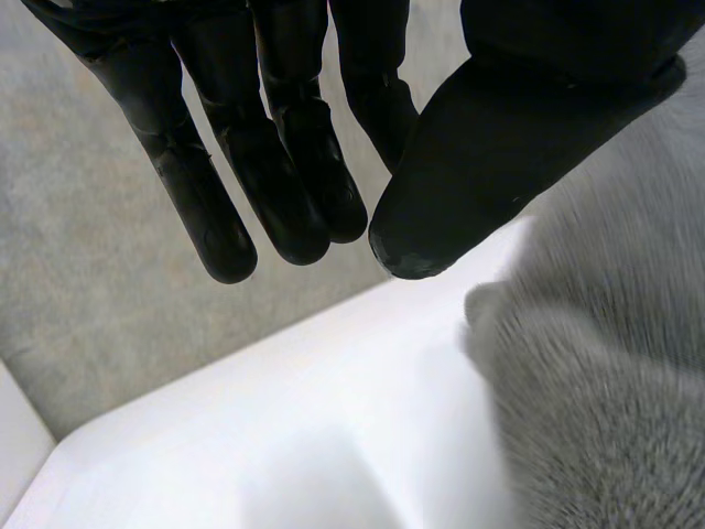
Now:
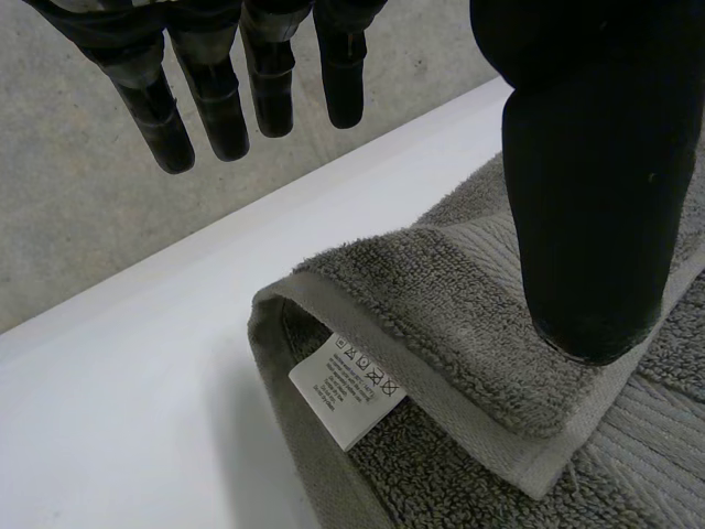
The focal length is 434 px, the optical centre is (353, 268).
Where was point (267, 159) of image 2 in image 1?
[335, 276]
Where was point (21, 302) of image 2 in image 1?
[124, 388]
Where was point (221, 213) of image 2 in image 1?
[292, 320]
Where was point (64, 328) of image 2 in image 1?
[160, 423]
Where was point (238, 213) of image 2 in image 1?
[306, 322]
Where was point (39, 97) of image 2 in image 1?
[162, 227]
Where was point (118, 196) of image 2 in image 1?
[210, 304]
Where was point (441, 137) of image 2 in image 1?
[490, 270]
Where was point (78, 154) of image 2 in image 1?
[184, 270]
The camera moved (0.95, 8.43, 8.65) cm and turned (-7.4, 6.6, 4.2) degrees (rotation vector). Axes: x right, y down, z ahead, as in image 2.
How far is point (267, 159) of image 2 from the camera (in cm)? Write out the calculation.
Match in image 1: (335, 276)
Lens distortion: small
With the camera's turn undone = (335, 276) rotated by (7.4, -6.6, -4.2) degrees = (283, 223)
Shift in y = 223 - 159 = 64 px
Pixels from centre = 223 - 268 = -45 px
Depth = (focal length · move down - pixels from centre · move ahead) / shift = (434 · 8.43 - (-45) · 8.65) / 64 = (3658.62 - (-389.25)) / 64 = 4047.87 / 64 = 63.2 cm
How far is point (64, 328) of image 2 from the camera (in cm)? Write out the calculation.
Match in image 1: (160, 423)
Lens distortion: small
With the camera's turn undone = (160, 423) rotated by (7.4, -6.6, -4.2) degrees = (116, 385)
Shift in y = 385 - 328 = 57 px
Pixels from centre = 385 - 268 = 117 px
Depth = (focal length · move down - pixels from centre · move ahead) / shift = (434 · 8.43 - 117 · 8.65) / 57 = (3658.62 - 1012.05) / 57 = 2646.57 / 57 = 46.4 cm
